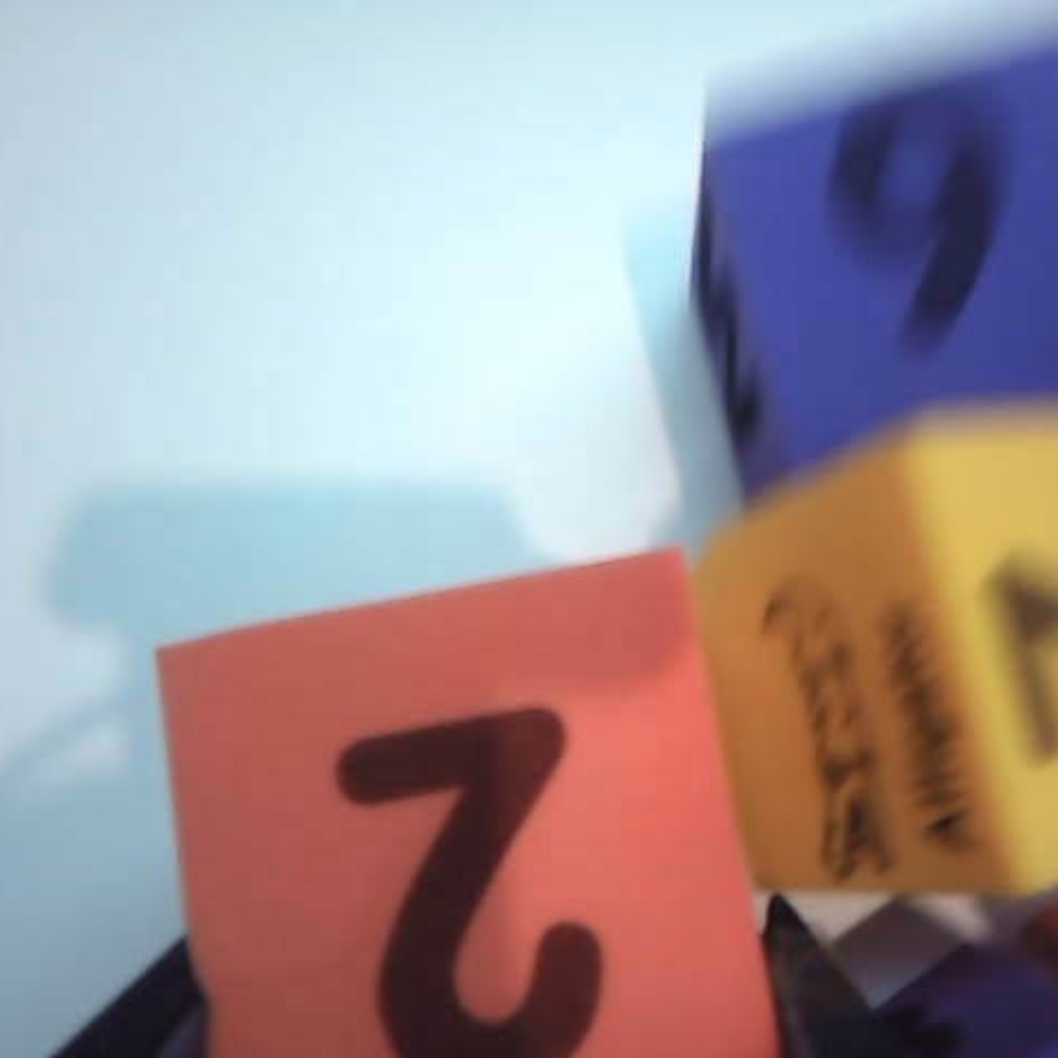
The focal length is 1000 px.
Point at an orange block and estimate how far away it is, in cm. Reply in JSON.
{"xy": [461, 847], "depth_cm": 8.6}
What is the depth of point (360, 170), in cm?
20.0
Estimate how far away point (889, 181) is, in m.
0.14
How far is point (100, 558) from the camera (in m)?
0.19
